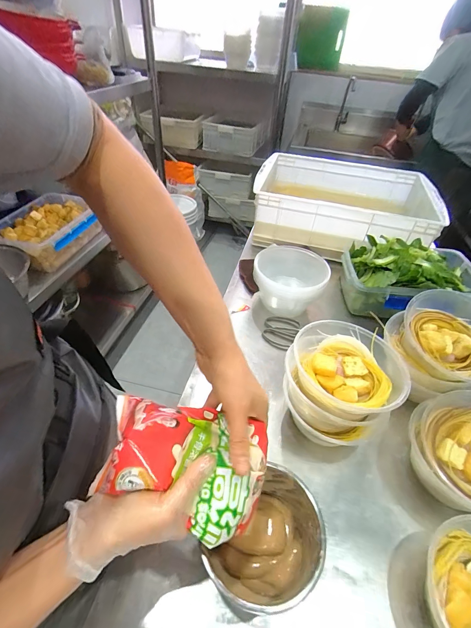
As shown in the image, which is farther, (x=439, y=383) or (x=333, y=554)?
(x=439, y=383)

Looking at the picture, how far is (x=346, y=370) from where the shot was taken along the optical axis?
0.48m

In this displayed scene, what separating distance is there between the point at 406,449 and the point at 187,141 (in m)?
2.37

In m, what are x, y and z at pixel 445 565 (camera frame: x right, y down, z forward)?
(0.242, 0.289, 0.351)

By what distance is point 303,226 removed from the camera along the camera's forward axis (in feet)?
2.93

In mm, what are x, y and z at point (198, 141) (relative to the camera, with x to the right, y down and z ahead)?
(-264, -1235, 2186)

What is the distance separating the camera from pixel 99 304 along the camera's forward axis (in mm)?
1645

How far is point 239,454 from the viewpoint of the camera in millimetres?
270

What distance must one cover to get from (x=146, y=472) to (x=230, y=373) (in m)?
0.11

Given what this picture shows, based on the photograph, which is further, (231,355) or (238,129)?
(238,129)

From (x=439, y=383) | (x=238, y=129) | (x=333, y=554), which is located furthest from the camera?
(x=238, y=129)

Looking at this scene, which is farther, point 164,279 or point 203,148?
point 203,148

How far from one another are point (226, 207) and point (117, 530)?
2.26 m

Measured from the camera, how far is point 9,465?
0.658ft

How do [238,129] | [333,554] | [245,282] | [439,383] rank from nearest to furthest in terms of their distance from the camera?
[333,554] < [439,383] < [245,282] < [238,129]

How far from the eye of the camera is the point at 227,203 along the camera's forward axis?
2.27 meters

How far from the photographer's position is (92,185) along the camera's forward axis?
27.3cm

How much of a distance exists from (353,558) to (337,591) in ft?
0.15

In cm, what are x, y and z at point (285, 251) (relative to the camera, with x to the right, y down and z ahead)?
(12.7, -15.8, 77.0)

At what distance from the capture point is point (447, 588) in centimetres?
33.6

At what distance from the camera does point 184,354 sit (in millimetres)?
1619

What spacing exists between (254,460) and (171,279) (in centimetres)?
19.1

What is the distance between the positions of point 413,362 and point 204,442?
1.325 feet
